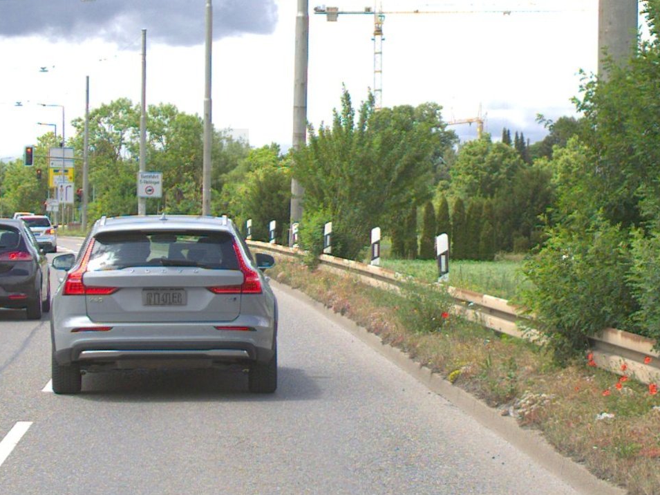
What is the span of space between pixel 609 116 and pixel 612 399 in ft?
8.14

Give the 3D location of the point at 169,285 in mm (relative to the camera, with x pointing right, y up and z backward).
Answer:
(-1227, -291, -18063)

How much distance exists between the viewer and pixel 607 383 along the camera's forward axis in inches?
658

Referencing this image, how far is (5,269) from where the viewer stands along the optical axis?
3252 centimetres

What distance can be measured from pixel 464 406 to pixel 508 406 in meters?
2.01

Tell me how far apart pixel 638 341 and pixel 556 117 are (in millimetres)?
1970

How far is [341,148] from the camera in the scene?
140ft

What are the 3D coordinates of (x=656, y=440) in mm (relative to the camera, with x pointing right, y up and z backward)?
(1837, -1077, -13447)

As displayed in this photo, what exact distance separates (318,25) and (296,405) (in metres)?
33.7

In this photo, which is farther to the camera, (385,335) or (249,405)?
(385,335)

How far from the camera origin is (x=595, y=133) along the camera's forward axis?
17216 millimetres

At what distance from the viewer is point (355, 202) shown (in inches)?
1680

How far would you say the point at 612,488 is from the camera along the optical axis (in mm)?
12366

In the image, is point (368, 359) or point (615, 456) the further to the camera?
point (368, 359)

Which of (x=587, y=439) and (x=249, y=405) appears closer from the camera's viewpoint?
(x=587, y=439)

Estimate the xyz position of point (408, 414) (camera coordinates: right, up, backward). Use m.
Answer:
(0.59, -1.25, -17.98)

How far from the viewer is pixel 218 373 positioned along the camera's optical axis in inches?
726

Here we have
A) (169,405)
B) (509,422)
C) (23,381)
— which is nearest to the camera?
(509,422)

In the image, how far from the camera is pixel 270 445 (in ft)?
50.8

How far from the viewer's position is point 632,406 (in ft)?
47.6

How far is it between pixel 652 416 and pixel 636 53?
3.91 m

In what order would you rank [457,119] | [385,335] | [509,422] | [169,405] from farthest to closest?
[457,119], [385,335], [169,405], [509,422]

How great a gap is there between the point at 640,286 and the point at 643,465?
4.40 meters
